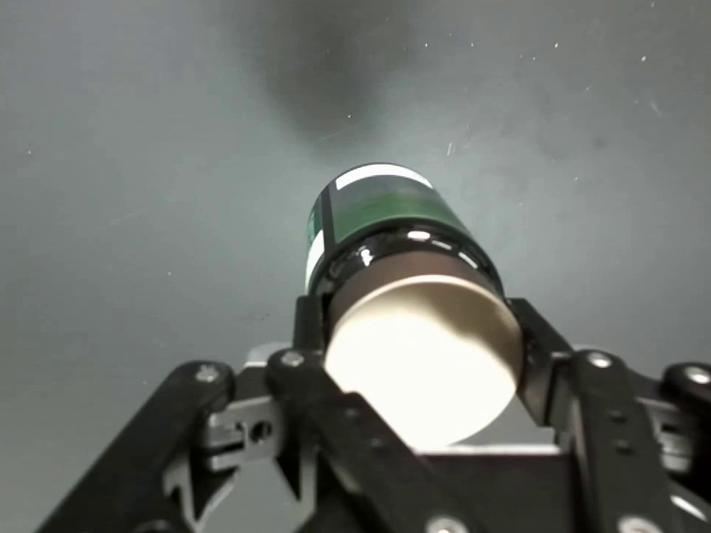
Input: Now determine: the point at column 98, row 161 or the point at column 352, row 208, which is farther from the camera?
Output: point at column 98, row 161
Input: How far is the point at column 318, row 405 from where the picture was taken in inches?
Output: 3.9
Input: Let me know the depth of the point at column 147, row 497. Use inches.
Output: 3.2
